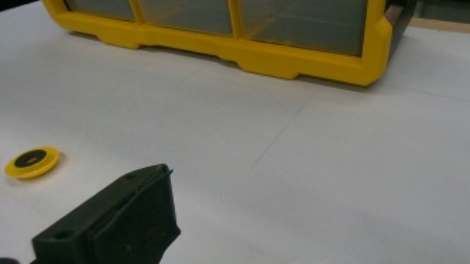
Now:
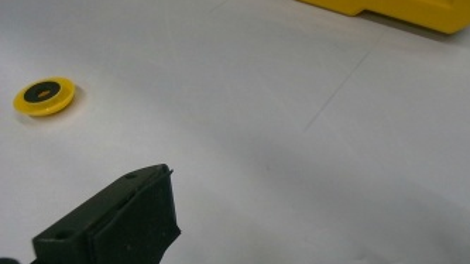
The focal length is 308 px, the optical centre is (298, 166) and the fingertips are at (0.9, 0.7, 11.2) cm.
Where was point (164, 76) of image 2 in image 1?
[135, 138]
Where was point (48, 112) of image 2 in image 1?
[35, 174]
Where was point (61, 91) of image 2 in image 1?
[47, 156]
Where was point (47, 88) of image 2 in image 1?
[34, 155]
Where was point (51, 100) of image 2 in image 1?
[38, 165]
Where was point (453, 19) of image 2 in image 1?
[365, 74]
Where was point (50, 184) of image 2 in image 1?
[35, 231]
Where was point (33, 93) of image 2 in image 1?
[22, 160]
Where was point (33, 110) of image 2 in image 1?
[21, 174]
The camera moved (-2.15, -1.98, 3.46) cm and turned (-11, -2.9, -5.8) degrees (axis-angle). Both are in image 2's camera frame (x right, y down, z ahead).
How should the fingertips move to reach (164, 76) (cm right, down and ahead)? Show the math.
Match in image 1: (135, 138)
Lens distortion: small
With the camera's turn undone = (135, 138) rotated by (11, 2.9, 5.8) degrees = (155, 62)
Disparity in y = 62 − 76 = -14 px
Pixels from centre = 62 − 166 = -104 px
Depth = (focal length × move down − pixels from centre × move ahead) ÷ disparity = (308 × (-1.98) − (-104) × 3.46) ÷ (-14) = (-609.84 − (-359.84)) ÷ (-14) = -250 ÷ (-14) = 17.9 cm
Right of the camera = (x − centre x) × depth ÷ focal length = (164 − 298) × 17.9 ÷ 308 = -7.8 cm
Down from the camera = (y − centre y) × depth ÷ focal length = (76 − 166) × 17.9 ÷ 308 = -5.2 cm
From the fingertips = (right, down, depth) − fingertips = (-7.8, -5.2, 17.9) − (0.9, 0.7, 11.2) = (-8.7, -5.9, 6.7) cm
Between the fingers? no
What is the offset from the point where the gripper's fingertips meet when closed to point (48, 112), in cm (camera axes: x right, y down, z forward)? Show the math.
Match in image 1: (35, 174)
Lens distortion: small
With the camera's turn undone = (35, 174) rotated by (11, 2.9, 5.8) degrees = (59, 90)
Disparity in y = 90 − 112 = -22 px
Pixels from centre = 90 − 166 = -76 px
Depth = (focal length × move down − pixels from centre × move ahead) ÷ disparity = (308 × (-1.98) − (-76) × 3.46) ÷ (-22) = (-609.84 − (-262.96)) ÷ (-22) = -346.88 ÷ (-22) = 15.8 cm
Right of the camera ≈ -13.0 cm
Down from the camera ≈ -2.8 cm
From the fingertips = (right, down, depth) − fingertips = (-13.0, -2.8, 15.8) − (0.9, 0.7, 11.2) = (-13.9, -3.5, 4.6) cm
Between the fingers? no
